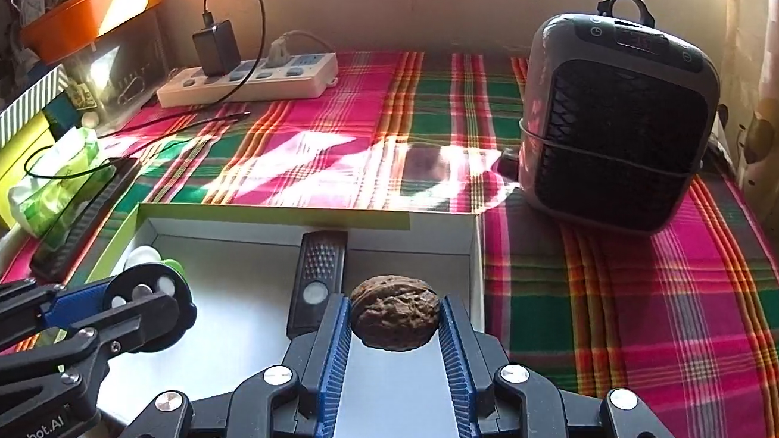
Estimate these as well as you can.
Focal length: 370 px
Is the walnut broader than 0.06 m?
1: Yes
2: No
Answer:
2
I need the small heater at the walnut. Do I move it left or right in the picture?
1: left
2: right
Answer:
1
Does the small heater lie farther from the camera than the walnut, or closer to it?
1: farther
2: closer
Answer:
1
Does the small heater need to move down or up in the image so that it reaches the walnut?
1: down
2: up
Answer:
1
